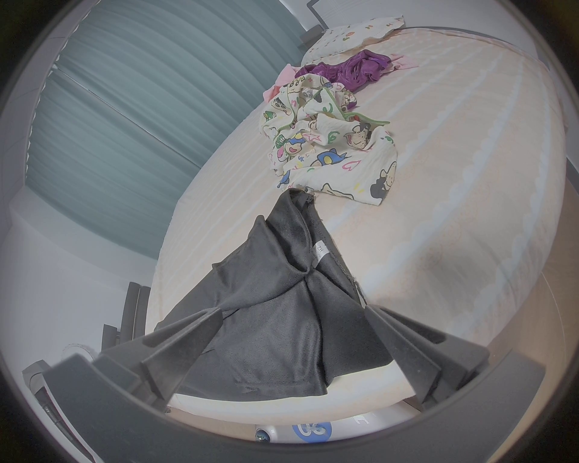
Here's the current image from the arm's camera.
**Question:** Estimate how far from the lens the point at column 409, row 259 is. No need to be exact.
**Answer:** 11 cm

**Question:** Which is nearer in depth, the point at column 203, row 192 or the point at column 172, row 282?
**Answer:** the point at column 172, row 282

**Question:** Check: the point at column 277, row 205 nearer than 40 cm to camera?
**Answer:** yes

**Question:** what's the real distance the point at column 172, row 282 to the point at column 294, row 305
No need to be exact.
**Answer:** 51 cm

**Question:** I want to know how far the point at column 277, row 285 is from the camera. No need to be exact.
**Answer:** 15 cm

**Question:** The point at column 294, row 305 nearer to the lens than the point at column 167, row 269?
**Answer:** yes

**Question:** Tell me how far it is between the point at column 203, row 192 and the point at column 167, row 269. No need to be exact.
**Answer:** 37 cm

